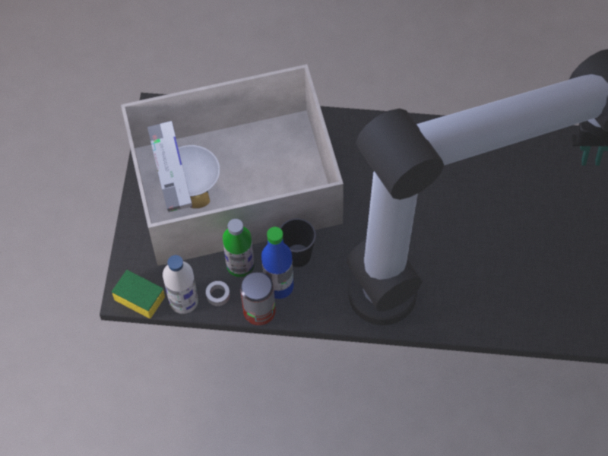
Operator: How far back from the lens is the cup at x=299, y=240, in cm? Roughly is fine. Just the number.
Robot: 302
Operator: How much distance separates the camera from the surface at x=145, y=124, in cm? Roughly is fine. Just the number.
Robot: 308
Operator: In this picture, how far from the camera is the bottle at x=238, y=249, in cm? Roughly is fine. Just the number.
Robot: 290
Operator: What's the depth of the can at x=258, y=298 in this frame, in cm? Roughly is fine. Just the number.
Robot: 285
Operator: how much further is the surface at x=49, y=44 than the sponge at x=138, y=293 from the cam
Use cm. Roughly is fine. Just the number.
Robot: 118
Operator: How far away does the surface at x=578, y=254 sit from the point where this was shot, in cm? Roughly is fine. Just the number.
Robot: 301
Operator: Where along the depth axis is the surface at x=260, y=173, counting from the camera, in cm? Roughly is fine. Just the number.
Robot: 312
